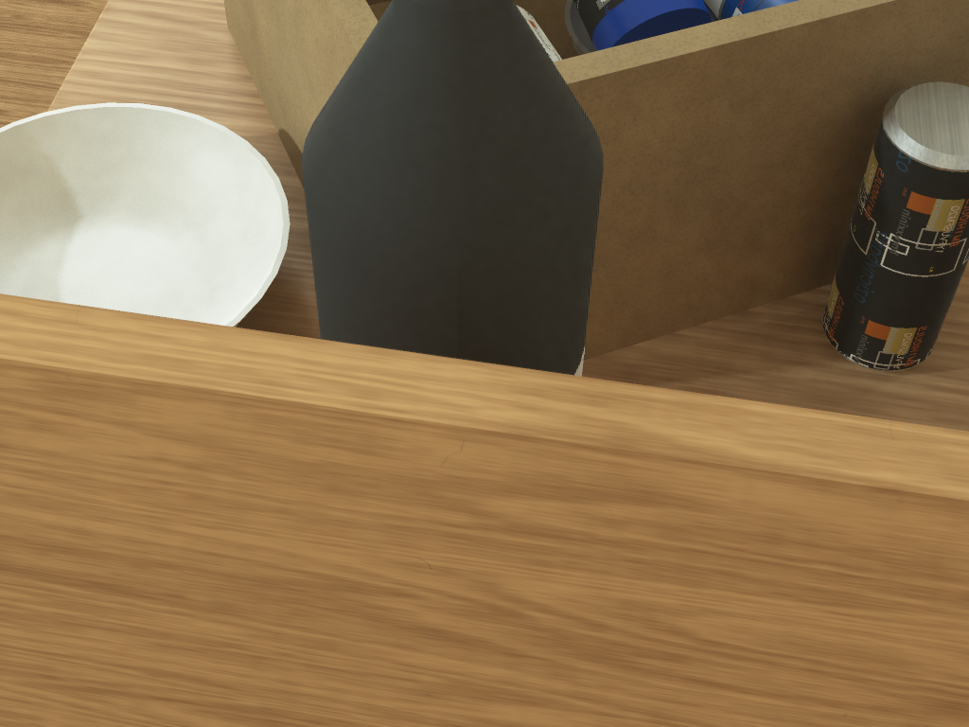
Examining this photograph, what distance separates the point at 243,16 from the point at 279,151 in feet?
0.247

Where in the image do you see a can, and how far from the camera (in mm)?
[905, 233], 606 mm

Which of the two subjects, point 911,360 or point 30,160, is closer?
point 911,360

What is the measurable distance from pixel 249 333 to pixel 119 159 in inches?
15.97

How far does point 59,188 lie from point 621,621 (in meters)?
0.443

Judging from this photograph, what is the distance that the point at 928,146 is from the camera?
0.577m

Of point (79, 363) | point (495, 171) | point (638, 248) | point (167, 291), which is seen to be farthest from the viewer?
point (167, 291)

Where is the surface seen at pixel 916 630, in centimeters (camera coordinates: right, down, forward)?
(11.1, 6.9, 37.5)

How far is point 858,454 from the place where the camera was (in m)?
0.337

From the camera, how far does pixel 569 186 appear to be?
1.324ft

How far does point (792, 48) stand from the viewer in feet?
1.888

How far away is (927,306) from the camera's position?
637 mm

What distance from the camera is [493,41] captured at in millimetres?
376

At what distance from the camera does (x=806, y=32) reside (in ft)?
1.876

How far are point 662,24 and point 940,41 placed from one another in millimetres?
146

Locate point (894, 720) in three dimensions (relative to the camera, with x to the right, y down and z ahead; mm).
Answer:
(116, 101, 412)

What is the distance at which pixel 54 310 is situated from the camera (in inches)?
14.23

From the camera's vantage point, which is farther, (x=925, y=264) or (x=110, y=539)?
(x=925, y=264)
